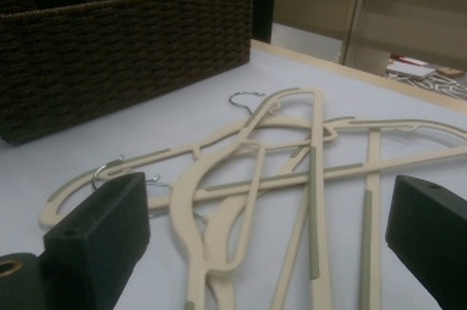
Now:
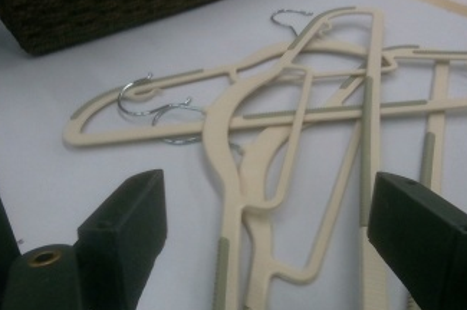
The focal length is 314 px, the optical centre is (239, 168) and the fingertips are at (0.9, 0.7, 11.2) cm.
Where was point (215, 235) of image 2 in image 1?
[182, 299]
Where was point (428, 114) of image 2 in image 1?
[366, 174]
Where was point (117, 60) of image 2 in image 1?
[92, 145]
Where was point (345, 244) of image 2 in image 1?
[299, 298]
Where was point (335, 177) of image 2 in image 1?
[288, 237]
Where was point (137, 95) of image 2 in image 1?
[109, 175]
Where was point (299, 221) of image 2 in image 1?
[258, 280]
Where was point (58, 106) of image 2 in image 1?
[35, 191]
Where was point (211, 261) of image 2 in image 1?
out of view
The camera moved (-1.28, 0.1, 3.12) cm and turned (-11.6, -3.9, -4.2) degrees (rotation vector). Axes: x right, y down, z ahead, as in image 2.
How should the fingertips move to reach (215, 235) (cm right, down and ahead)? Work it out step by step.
In image 1: (182, 299)
Lens distortion: small
Without the rotation = (182, 299) rotated by (11.6, 3.9, 4.2) degrees = (200, 225)
Parallax in x = 200 - 215 = -15 px
Pixels from centre = 200 - 239 = -39 px
Depth = (focal length * move right - pixels from centre * move ahead) / parallax = (314 * (-1.28) - (-39) * 3.12) / (-15) = (-401.92 - (-121.68)) / (-15) = -280.24 / (-15) = 18.7 cm
Right of the camera = (x - centre x) * depth / focal length = (215 - 239) * 18.7 / 314 = -1.4 cm
Down from the camera = (y - centre y) * depth / focal length = (235 - 168) * 18.7 / 314 = 4.0 cm
From the fingertips = (right, down, depth) - fingertips = (-1.4, 4.0, 18.7) - (0.9, 0.7, 11.2) = (-2.3, 3.3, 7.5) cm
If I closed now, would that point be between the fingertips? no
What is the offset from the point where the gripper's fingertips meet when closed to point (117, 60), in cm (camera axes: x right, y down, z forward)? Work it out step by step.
In image 1: (92, 145)
Lens distortion: small
Without the rotation = (92, 145) rotated by (11.6, 3.9, 4.2) degrees = (117, 71)
Parallax in y = 71 - 60 = 11 px
Pixels from centre = 71 - 168 = -97 px
Depth = (focal length * move down - pixels from centre * move ahead) / parallax = (314 * 0.1 - (-97) * 3.12) / 11 = (31.4 - (-302.64)) / 11 = 334.04 / 11 = 30.4 cm
Right of the camera = (x - centre x) * depth / focal length = (117 - 239) * 30.4 / 314 = -11.8 cm
Down from the camera = (y - centre y) * depth / focal length = (60 - 168) * 30.4 / 314 = -10.5 cm
From the fingertips = (right, down, depth) - fingertips = (-11.8, -10.5, 30.4) - (0.9, 0.7, 11.2) = (-12.7, -11.2, 19.2) cm
If I closed now, would that point be between the fingertips? no
